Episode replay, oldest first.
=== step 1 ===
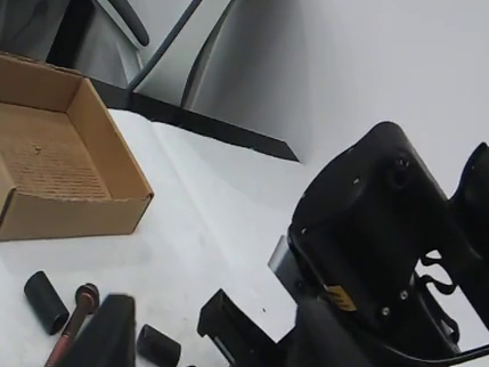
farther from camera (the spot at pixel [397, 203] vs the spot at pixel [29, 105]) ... spot at pixel [29, 105]
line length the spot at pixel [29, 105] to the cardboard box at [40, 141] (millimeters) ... 46
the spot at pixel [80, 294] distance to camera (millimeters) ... 355
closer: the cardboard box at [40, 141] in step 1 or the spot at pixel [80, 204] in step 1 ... spot at pixel [80, 204] in step 1
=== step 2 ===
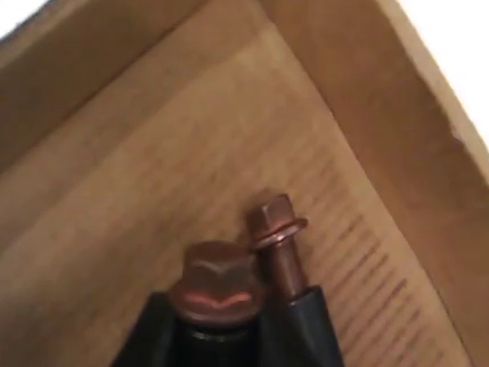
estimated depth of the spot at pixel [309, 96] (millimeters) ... 206
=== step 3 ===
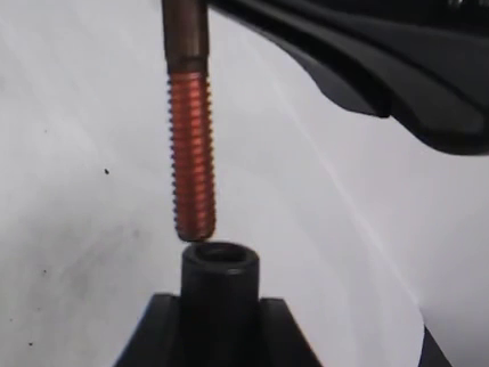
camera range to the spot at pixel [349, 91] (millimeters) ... 124
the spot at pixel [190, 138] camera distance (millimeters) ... 103
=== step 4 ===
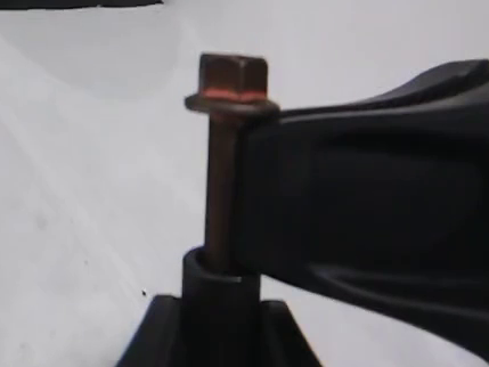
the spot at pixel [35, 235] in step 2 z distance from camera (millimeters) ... 174
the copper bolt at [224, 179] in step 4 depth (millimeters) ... 104
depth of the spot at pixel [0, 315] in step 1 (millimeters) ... 325
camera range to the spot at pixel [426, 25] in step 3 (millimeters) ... 101
